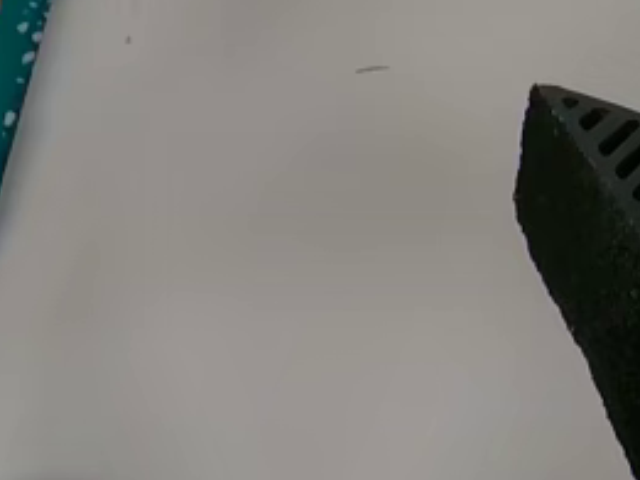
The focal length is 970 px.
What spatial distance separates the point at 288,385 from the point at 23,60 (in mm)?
456

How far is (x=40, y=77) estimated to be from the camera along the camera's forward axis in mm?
812

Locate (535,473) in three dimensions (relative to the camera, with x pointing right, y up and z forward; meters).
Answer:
(0.089, -0.096, 0.420)

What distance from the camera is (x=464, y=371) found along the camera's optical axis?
0.457 meters

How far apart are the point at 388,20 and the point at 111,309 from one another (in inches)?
10.21

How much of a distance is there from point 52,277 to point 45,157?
11.8 centimetres

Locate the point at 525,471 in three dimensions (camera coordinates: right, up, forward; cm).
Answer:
(8.6, -9.6, 42.2)

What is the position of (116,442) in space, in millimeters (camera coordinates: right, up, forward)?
(-123, -120, 588)

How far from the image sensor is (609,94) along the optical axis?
45.6 centimetres

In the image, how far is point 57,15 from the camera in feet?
2.729

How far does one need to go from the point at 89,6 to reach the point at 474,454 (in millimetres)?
535

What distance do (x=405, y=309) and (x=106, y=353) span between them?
22.8 cm

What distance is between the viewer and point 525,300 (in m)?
0.449

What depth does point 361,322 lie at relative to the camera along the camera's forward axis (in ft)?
1.648

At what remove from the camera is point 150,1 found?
2.435 feet

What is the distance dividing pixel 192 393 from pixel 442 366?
0.165 m

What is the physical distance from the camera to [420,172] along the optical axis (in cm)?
51.2

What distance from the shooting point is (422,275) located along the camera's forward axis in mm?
489

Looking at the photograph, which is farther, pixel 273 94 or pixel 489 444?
pixel 273 94
